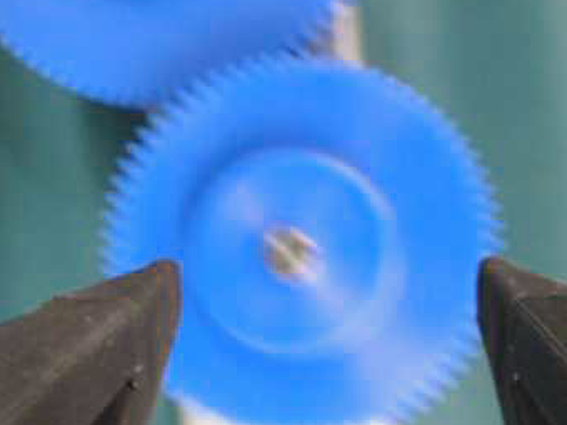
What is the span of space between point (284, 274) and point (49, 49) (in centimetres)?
9.1

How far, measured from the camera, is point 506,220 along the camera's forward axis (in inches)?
12.30

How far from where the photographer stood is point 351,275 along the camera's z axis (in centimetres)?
24.8

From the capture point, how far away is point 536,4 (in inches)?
12.36

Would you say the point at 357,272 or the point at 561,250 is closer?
the point at 357,272

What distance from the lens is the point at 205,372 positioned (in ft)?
0.872

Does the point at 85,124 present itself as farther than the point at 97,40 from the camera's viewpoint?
Yes

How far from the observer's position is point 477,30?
0.316 metres

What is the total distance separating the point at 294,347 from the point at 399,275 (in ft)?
0.099

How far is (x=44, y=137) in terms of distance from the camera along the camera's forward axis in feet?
1.115

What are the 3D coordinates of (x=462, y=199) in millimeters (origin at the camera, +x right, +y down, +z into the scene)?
(42, -3, 250)

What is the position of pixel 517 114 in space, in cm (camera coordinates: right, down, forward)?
(7.0, -2.9, 31.3)

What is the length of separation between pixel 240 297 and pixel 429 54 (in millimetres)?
109

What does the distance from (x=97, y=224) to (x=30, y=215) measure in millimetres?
22

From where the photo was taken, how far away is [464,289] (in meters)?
0.252

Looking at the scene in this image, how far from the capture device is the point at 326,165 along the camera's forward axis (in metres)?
0.247

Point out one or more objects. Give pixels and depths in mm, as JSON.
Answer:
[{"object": "small gear", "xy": [301, 245], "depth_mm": 245}]

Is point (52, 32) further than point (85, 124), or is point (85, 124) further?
point (85, 124)
